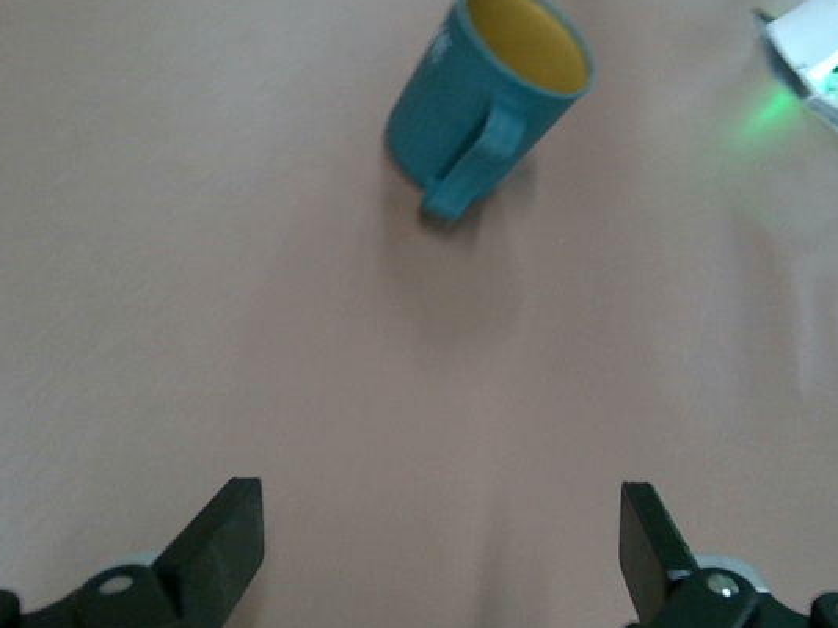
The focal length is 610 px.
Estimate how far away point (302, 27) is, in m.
0.361
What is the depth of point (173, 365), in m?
0.228
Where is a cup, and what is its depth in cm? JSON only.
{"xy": [485, 93], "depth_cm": 28.3}
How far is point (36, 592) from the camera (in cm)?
17.7
